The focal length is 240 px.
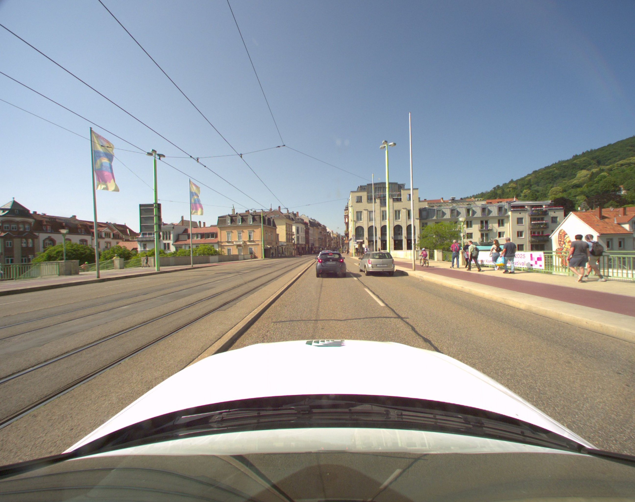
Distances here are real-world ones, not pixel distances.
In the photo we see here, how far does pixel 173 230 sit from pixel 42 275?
4462 centimetres

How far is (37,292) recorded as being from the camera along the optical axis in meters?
11.6

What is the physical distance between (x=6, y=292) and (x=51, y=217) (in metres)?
84.5

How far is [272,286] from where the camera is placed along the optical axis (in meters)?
9.97

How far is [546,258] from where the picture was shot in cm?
1097

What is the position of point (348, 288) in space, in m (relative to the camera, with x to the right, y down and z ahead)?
(1.07, 1.53, 9.51)

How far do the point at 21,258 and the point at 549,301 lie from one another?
309 ft

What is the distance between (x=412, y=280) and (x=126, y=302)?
11485 mm

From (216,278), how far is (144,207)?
45.8 ft

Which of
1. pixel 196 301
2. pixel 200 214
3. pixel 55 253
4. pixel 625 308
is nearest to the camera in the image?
pixel 625 308

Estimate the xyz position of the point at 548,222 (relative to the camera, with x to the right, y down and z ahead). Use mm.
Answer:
(46625, -5432, 48958)

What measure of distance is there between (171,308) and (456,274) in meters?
12.3

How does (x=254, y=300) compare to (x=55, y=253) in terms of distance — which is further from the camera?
(x=55, y=253)

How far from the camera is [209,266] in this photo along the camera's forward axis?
97.9 ft

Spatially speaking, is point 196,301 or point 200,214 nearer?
point 196,301

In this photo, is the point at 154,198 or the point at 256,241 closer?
the point at 154,198

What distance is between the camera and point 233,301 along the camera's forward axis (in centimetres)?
709

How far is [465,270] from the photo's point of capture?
13712mm

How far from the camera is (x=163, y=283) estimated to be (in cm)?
1316

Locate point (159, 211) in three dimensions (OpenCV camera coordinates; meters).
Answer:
(-14.84, -3.44, 21.76)

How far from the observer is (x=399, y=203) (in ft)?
174

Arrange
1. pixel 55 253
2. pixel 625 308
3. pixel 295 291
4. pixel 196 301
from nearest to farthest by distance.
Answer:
pixel 625 308, pixel 196 301, pixel 295 291, pixel 55 253

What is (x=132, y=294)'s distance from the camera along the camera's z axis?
8.74 m
